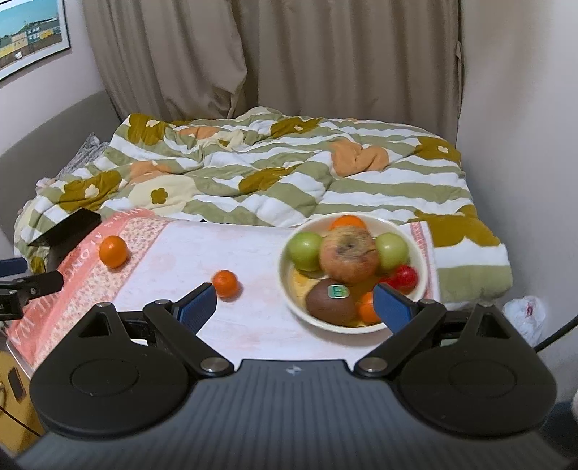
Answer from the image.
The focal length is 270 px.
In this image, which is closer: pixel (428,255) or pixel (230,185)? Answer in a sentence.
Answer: Pixel (428,255) and pixel (230,185) differ in depth, and the closer of them is pixel (428,255).
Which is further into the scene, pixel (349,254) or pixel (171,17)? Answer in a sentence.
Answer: Between pixel (171,17) and pixel (349,254), the one that lies farther from the camera is pixel (171,17).
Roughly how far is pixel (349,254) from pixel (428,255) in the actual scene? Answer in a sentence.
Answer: The direct distance between pixel (349,254) and pixel (428,255) works out to 0.161 meters.
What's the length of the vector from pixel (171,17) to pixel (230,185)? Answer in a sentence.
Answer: The Euclidean distance from pixel (171,17) to pixel (230,185) measures 1.083 meters.
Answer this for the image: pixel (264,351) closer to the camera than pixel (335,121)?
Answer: Yes.
